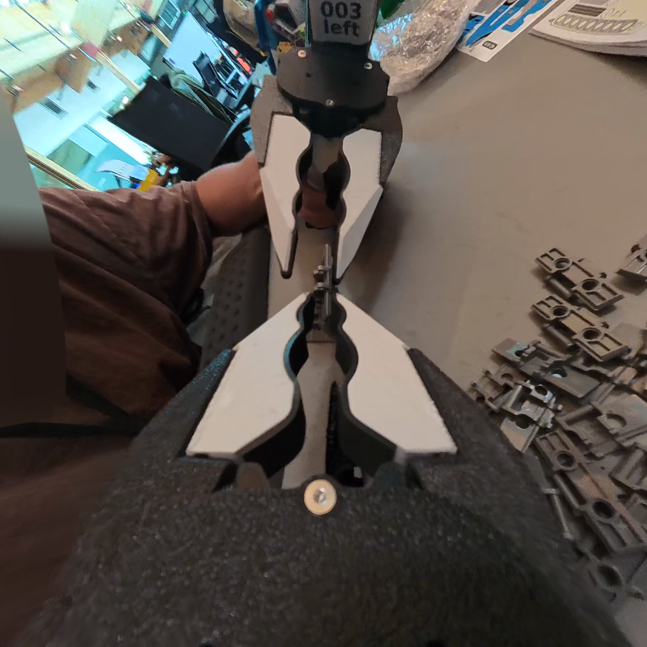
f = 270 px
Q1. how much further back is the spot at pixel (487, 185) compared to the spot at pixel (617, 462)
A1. 90mm

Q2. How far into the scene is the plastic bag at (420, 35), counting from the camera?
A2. 260mm

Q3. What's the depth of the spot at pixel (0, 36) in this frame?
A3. 3847mm

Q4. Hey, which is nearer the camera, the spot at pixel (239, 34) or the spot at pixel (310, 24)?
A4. the spot at pixel (310, 24)

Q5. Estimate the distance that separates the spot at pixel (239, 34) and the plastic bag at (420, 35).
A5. 2912mm

